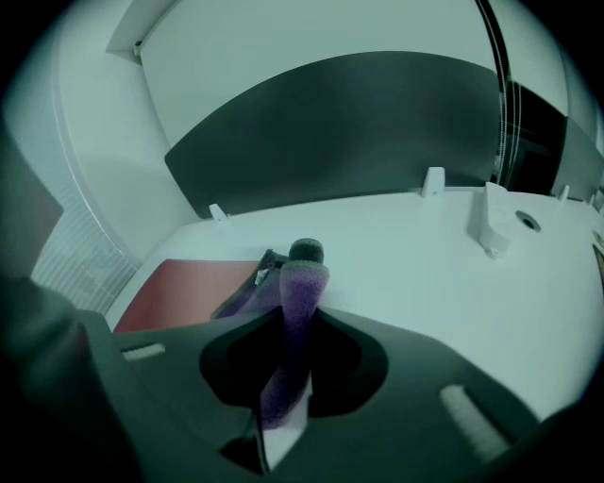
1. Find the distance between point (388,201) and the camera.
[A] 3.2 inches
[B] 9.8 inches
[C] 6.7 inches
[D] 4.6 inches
B
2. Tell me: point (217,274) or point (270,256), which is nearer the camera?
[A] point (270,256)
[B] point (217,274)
A
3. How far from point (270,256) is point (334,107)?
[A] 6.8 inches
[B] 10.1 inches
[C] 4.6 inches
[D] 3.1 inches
B
